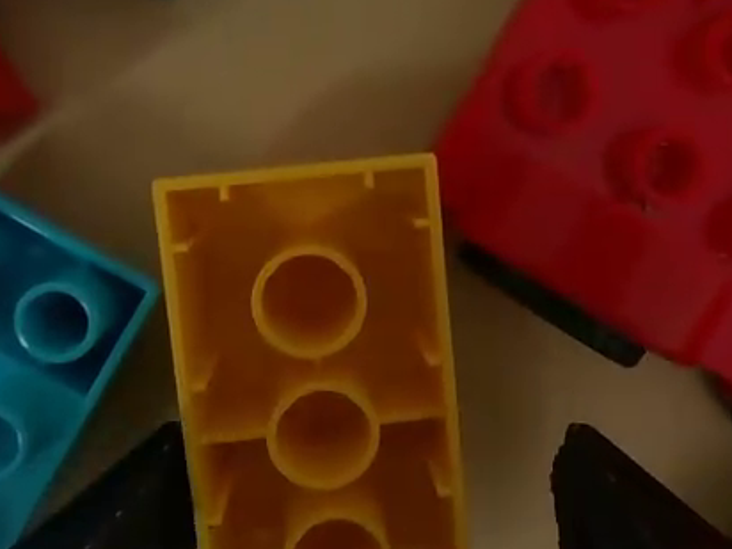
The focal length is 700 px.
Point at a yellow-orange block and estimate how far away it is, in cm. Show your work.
Position in the image: (304, 274)
Endpoints: (184, 417), (453, 390)
Apparent span = sqrt((453 - 184)^2 + (417 - 390)^2) = 270 px
Actual span: about 3.1 cm
Distance from the camera = focal length * actual span / apparent span = 700 * 3.1 / 270 = 8.0 cm
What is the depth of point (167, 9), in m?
0.099
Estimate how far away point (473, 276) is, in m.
0.105
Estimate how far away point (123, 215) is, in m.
0.101
